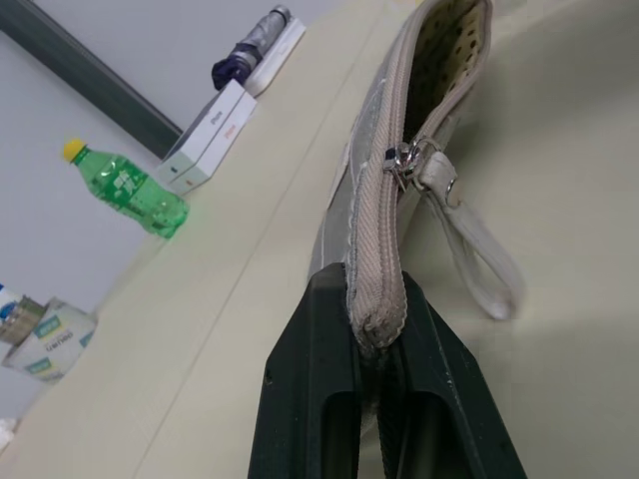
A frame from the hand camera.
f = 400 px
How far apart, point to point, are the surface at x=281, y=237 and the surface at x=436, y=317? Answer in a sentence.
That's roughly 0.221 meters.

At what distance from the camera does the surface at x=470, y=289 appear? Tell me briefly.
0.131 meters, roughly.

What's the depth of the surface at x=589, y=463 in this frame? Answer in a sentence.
The surface at x=589, y=463 sits about 0.086 meters away.

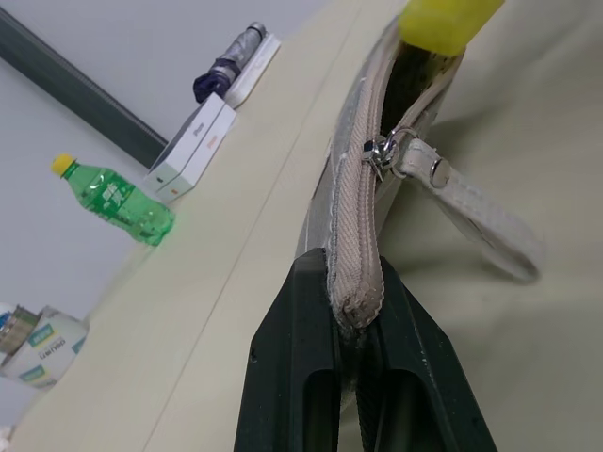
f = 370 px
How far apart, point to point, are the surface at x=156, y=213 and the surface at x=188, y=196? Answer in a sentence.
That's roughly 0.056 meters.

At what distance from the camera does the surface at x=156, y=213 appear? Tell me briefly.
0.491 meters, roughly.

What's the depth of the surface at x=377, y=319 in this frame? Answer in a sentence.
The surface at x=377, y=319 sits about 0.065 meters away.

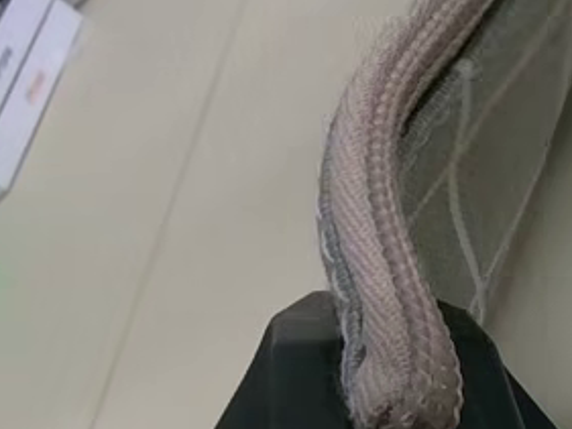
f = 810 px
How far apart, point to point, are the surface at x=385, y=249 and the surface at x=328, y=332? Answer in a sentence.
That's roughly 0.010 meters.

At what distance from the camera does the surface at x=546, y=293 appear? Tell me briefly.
0.149 meters, roughly.

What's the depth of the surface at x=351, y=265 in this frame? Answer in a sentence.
The surface at x=351, y=265 sits about 0.072 meters away.

